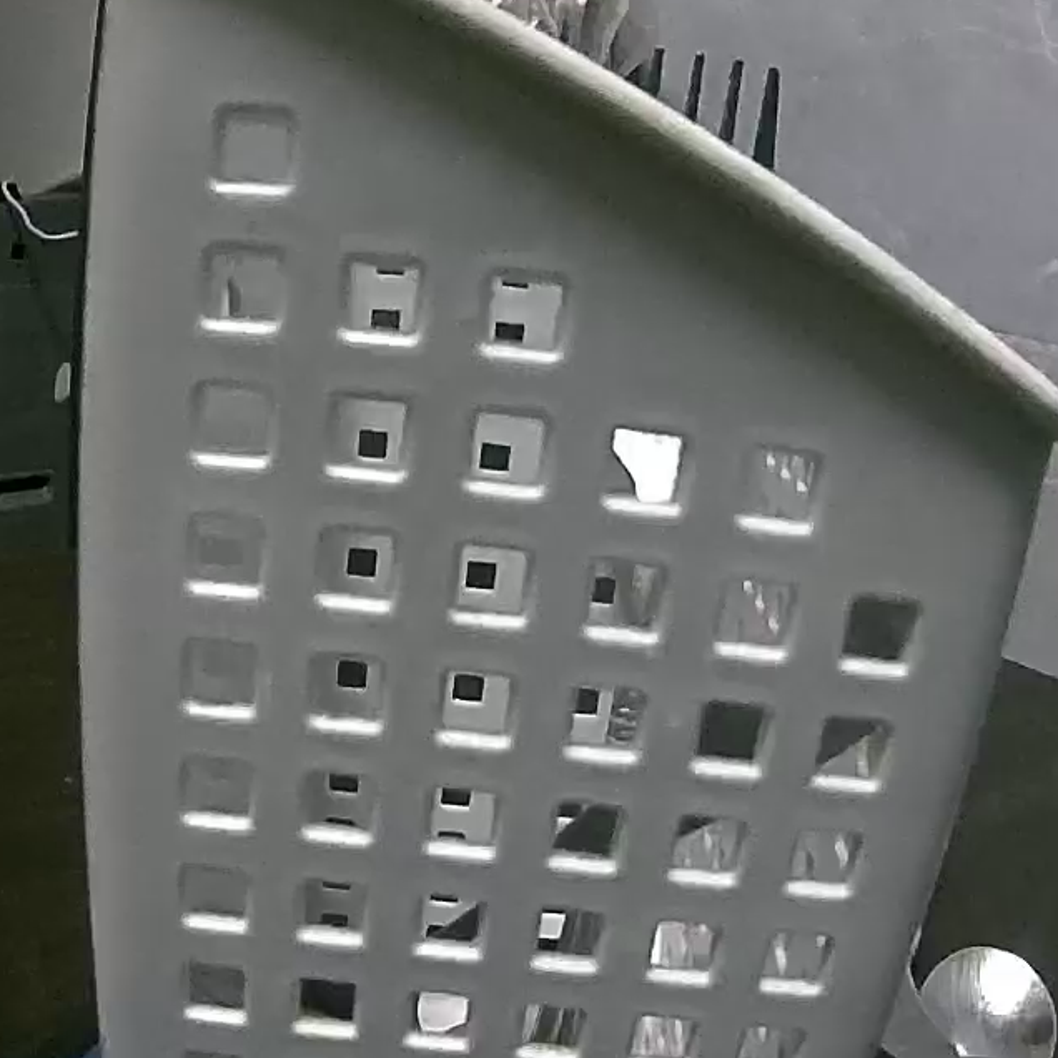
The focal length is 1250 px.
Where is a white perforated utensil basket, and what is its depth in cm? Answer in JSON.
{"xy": [553, 529], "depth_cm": 8.7}
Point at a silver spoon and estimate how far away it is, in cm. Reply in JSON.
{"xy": [987, 1002], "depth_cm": 23.9}
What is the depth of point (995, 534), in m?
0.085
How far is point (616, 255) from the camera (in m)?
0.078
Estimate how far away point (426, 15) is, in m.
0.072
